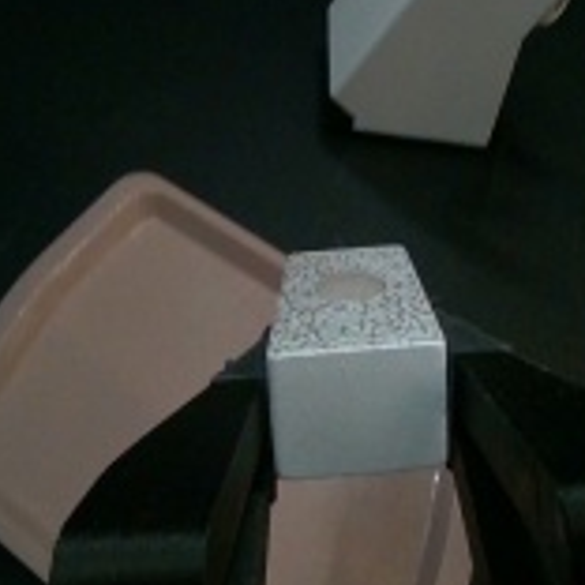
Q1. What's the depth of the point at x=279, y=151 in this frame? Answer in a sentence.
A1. The range from the camera to the point at x=279, y=151 is 358 mm.

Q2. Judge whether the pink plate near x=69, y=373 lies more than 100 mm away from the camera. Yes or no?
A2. yes

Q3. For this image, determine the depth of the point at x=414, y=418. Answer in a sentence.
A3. The image puts the point at x=414, y=418 at a depth of 106 mm.

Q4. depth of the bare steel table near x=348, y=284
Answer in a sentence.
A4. This image doesn't seem to have a bare steel table in it.

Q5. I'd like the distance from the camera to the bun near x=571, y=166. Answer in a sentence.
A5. I don't see a bun.

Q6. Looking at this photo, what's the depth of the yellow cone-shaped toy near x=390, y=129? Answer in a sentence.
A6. I can't see the yellow cone-shaped toy here.

